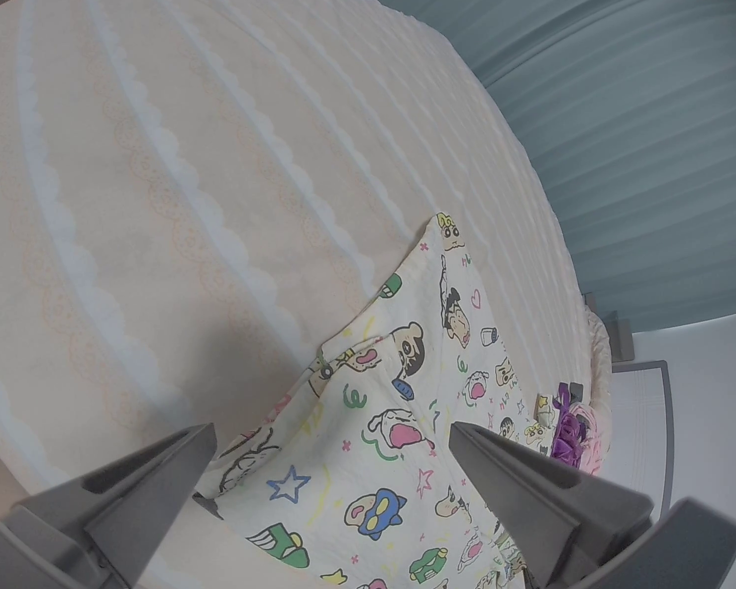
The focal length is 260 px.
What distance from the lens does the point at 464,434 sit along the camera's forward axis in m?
0.08

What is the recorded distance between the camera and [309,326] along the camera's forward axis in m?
0.16

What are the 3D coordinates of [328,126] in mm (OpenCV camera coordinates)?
(-33, -158, 215)

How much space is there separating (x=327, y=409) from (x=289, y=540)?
0.268ft

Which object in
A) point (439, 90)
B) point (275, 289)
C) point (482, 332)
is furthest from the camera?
point (439, 90)

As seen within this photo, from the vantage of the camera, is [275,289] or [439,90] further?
[439,90]

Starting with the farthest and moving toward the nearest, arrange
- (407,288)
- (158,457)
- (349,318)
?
(407,288) → (349,318) → (158,457)

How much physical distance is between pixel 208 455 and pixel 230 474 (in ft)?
0.09

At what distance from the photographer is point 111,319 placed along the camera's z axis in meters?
0.09

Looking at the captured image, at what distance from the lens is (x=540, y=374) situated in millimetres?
450

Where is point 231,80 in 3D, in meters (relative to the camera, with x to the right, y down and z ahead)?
(-0.107, -0.181, 0.158)

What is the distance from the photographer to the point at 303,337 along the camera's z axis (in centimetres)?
15.5

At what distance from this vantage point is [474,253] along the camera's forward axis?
0.34 metres

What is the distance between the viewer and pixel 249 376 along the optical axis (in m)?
0.13

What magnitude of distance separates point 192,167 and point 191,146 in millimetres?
18

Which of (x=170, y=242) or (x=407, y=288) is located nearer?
(x=170, y=242)

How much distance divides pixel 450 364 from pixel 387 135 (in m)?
0.26

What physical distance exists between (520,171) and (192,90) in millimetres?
885

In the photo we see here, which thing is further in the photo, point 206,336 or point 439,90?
point 439,90

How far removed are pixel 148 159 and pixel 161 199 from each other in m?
0.03

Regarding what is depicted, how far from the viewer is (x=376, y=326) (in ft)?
0.61

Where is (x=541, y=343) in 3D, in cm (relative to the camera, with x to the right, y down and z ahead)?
(35.9, 9.6, 47.9)

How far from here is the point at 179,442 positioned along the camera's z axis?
0.200 ft
